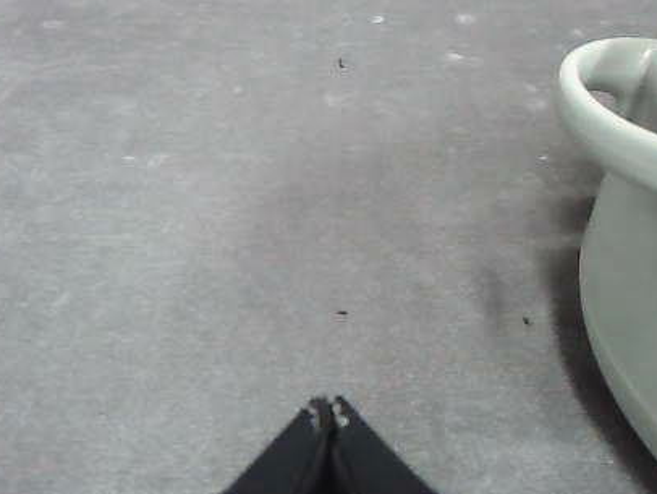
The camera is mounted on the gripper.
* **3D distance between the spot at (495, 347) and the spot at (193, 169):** 18.7cm.
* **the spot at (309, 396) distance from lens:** 26.1cm.
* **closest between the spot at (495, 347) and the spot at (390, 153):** The spot at (495, 347).
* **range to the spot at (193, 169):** 38.4cm.
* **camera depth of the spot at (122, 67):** 48.5cm.
